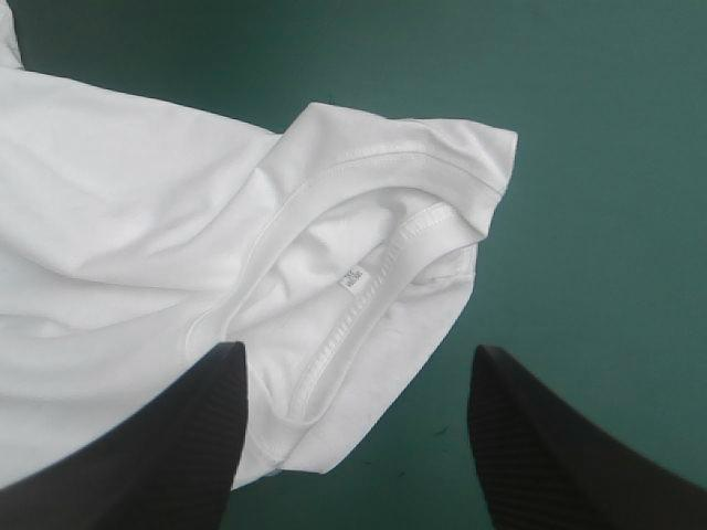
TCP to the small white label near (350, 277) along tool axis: 17.5 cm
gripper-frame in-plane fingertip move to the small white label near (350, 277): left 0.3 cm and down 5.5 cm
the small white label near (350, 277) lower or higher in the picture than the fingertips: higher
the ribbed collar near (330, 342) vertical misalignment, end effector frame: down 8.7 cm
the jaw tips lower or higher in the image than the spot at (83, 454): higher
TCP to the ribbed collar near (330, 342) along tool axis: 15.9 cm
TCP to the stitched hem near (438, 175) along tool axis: 17.9 cm
